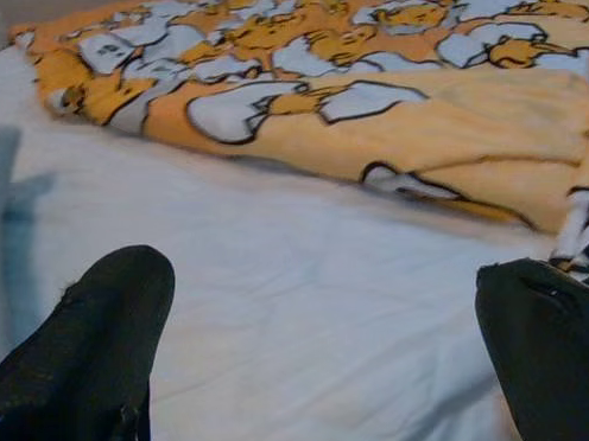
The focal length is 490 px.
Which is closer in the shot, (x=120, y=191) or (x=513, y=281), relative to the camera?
(x=513, y=281)

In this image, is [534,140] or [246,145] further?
[246,145]

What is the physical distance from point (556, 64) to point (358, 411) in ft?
1.51

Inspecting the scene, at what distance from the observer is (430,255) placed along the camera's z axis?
1.120 ft

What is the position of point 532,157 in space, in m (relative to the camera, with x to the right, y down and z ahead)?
(0.167, -0.045, 0.343)

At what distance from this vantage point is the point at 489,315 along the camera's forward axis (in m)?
0.10

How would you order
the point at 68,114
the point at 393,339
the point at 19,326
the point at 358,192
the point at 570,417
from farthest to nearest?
the point at 68,114
the point at 358,192
the point at 19,326
the point at 393,339
the point at 570,417

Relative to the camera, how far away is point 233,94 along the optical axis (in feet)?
1.69

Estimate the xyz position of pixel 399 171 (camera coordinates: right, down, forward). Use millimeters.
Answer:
(80, -38, 374)

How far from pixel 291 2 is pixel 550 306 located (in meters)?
0.95

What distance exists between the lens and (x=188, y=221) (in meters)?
0.41

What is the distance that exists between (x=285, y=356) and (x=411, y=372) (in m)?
0.07

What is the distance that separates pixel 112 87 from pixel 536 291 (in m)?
0.58

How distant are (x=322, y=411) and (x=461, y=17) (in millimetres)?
646

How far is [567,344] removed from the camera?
7.1 cm

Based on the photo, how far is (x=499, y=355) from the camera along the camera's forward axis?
0.303 feet

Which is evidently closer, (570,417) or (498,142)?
(570,417)

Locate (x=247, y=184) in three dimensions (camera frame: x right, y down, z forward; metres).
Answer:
(-0.043, -0.033, 0.444)

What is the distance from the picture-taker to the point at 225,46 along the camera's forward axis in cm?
77.2

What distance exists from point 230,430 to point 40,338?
212mm

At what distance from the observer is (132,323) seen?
7.7cm

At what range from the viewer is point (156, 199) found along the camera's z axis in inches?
17.53

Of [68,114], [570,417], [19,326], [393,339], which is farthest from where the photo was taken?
[68,114]
